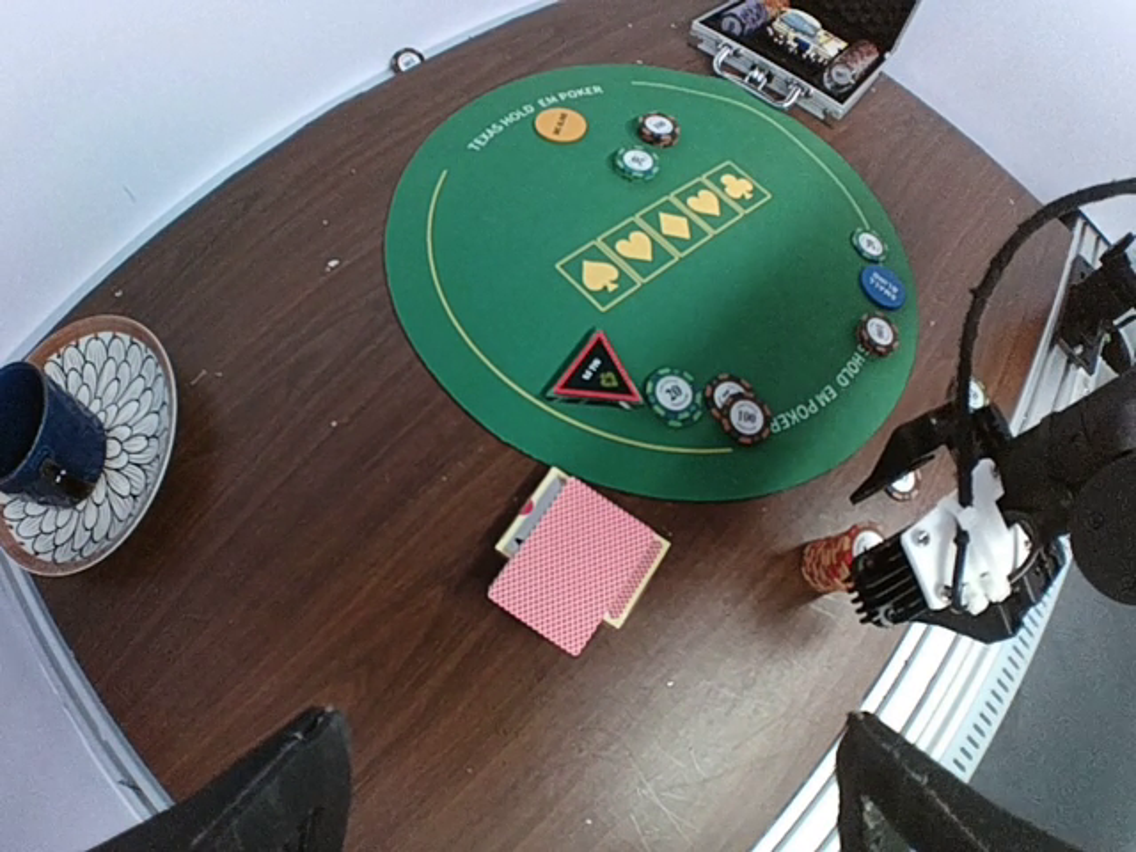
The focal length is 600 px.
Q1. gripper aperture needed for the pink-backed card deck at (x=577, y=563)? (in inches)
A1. ~3.5 inches.

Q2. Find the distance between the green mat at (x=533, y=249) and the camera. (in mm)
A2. ~461 millimetres.

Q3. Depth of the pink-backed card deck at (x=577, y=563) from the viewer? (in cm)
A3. ~34.7 centimetres.

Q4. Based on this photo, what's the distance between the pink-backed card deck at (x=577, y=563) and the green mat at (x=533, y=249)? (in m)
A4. ~0.257 metres.

